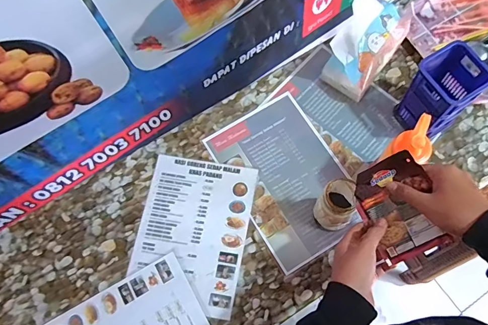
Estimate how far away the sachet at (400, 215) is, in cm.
54.2
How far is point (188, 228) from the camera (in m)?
0.730
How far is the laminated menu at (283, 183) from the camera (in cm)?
76.3
